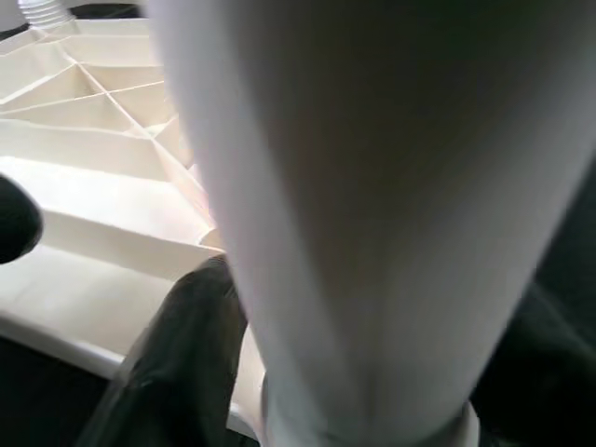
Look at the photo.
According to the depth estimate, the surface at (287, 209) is 2 in from the camera.
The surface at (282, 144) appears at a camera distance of 2 in.
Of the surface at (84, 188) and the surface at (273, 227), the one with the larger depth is the surface at (84, 188).
